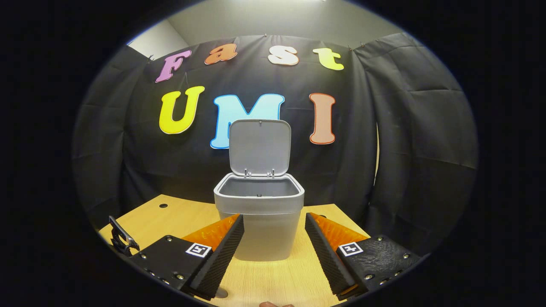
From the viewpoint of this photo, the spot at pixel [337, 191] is 28.6 in away.
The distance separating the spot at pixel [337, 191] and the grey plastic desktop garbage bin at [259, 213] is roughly 25.0 in.
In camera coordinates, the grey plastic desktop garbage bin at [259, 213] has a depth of 9.8 in.
